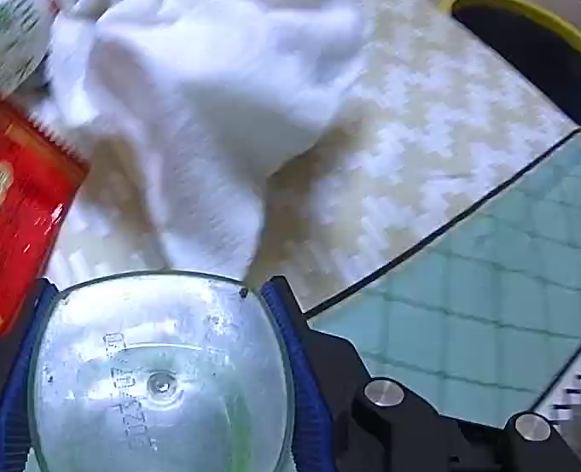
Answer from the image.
Q1. Where in the image do you see the white towel, and how far from the camera (in inches)?
A1. (209, 84), 6.1in

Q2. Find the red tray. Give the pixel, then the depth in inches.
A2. This image doesn't seem to have a red tray in it.

Q3. Say the depth of the surface at (128, 210). Use inches. Tell me briefly.
A3. It's 7.8in away.

Q4. How far away does the surface at (226, 380) sit from the point where this was shot? Use inches. Tell me briefly.
A4. Roughly 4.0in from the viewpoint.

